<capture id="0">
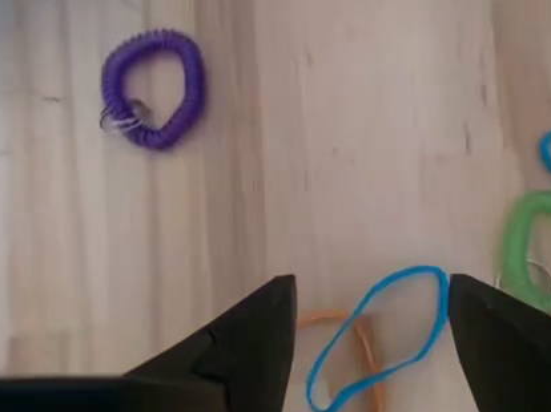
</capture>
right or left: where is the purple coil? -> left
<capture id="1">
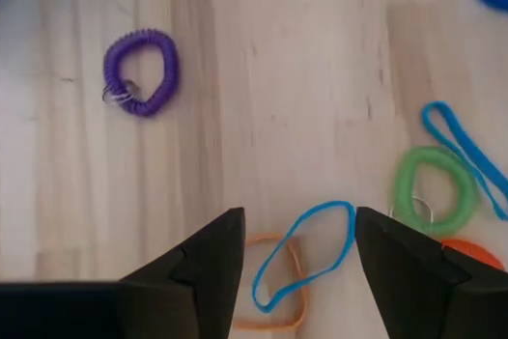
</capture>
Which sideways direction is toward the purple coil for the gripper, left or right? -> left
